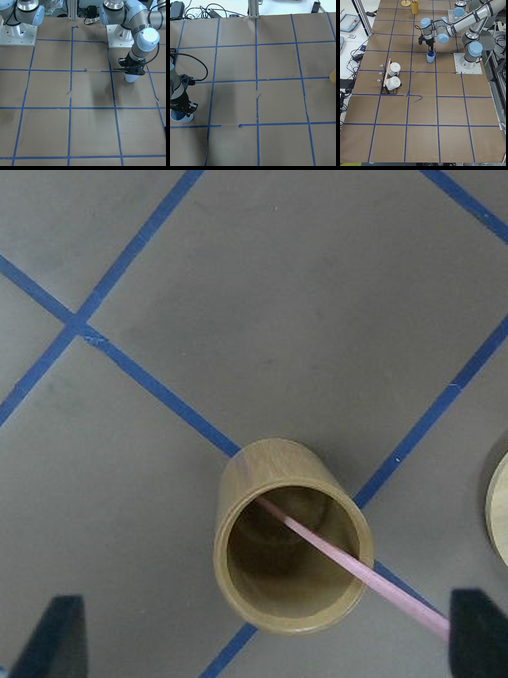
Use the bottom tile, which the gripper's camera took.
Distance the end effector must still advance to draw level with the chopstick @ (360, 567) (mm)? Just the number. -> 135
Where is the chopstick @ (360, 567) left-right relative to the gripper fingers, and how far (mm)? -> 58 to the right
